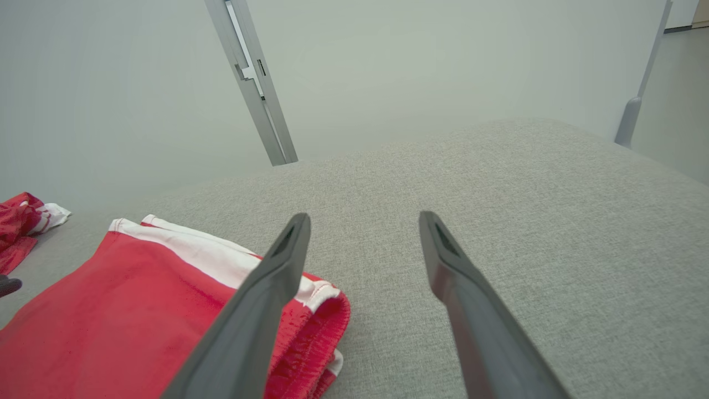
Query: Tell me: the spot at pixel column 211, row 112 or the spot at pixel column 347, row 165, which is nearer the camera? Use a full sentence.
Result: Of the spot at pixel column 211, row 112 and the spot at pixel column 347, row 165, the lower depth value goes to the spot at pixel column 347, row 165.
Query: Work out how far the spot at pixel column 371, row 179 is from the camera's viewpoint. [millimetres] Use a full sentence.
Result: The camera is separated from the spot at pixel column 371, row 179 by 339 mm.
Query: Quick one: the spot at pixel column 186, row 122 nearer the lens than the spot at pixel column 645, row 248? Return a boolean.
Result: False
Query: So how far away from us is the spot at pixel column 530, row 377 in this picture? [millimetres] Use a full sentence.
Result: The distance between the lens and the spot at pixel column 530, row 377 is 53 mm.
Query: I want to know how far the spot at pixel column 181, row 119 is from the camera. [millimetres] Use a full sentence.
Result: Looking through the camera, the spot at pixel column 181, row 119 is about 677 mm away.
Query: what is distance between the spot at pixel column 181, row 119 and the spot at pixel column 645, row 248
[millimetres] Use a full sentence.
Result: In the real scene, the spot at pixel column 181, row 119 and the spot at pixel column 645, row 248 are separated by 841 mm, point to point.
